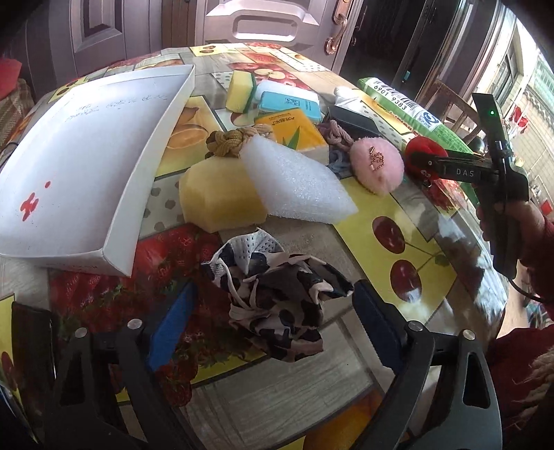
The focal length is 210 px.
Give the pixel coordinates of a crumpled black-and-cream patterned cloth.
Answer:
(277, 305)

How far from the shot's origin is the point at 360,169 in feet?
0.629

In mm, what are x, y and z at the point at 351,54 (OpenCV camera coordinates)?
(776, -1725, 1518)

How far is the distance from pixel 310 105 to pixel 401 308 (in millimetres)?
239

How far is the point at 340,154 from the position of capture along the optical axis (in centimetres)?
20.2

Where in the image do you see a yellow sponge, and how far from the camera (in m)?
[218,197], 0.125 m

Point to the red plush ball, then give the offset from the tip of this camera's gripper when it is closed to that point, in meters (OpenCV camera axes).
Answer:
[422,147], offset (0.200, -0.141, 0.091)

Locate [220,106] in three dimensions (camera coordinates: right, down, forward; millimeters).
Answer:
(-72, -162, 248)

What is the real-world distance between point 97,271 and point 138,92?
0.297 m

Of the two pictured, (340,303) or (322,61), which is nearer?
(340,303)

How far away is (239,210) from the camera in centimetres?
13.4

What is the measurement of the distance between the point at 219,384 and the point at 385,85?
85.9cm

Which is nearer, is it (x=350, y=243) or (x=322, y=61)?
(x=350, y=243)

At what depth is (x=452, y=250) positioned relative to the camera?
18.6 cm

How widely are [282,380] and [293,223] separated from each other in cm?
11.4

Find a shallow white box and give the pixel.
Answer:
(87, 156)

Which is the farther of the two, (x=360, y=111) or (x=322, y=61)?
(x=322, y=61)

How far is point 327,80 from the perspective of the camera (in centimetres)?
38.5

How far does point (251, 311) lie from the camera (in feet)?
0.326

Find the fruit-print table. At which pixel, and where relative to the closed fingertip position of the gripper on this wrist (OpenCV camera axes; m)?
[391,215], offset (0.121, -0.046, 0.065)

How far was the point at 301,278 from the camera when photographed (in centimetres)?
9.7

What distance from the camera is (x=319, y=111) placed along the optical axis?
226 millimetres
